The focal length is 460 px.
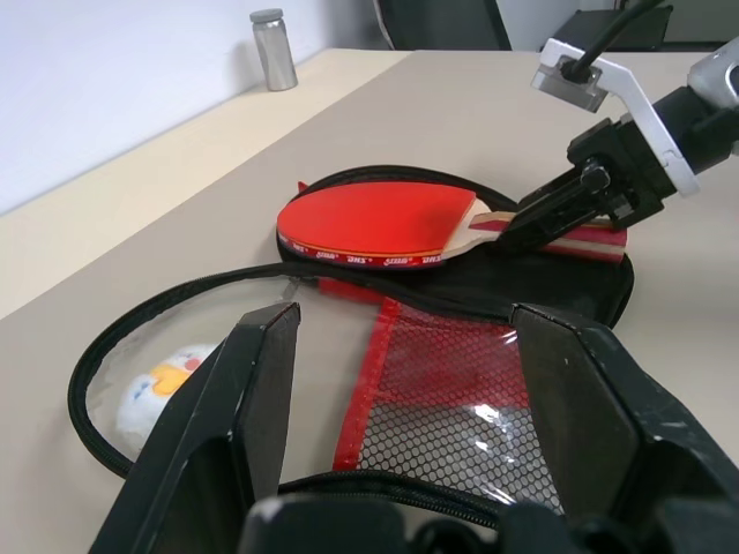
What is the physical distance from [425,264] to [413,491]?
15.9 centimetres

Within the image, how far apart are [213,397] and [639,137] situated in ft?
0.845

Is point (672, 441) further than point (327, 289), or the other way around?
point (327, 289)

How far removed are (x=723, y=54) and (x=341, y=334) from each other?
250 millimetres

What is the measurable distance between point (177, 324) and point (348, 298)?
0.115 m

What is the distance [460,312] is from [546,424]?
0.609 feet

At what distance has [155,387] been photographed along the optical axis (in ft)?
0.761

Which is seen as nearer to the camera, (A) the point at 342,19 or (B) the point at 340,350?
(B) the point at 340,350

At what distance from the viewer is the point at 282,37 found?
2.423 feet

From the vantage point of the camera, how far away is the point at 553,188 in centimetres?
28.8

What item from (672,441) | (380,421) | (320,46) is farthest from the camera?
(320,46)

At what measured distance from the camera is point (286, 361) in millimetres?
88

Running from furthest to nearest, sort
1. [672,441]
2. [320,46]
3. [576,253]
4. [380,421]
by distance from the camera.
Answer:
[320,46], [576,253], [380,421], [672,441]

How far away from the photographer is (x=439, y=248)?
298mm

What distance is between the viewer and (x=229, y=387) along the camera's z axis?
0.066m

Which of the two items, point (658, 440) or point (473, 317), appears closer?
point (658, 440)

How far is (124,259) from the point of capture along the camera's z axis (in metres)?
0.392

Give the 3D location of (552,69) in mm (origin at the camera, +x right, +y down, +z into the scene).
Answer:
(104, -121, 253)

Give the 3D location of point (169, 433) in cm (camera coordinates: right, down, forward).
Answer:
(-2.7, 2.0, 6.1)

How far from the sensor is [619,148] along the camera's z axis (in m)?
0.244

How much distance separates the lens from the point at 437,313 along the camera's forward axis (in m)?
0.273

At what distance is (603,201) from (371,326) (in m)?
0.155

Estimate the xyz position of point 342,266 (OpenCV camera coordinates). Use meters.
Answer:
(-0.018, -0.011, 0.310)
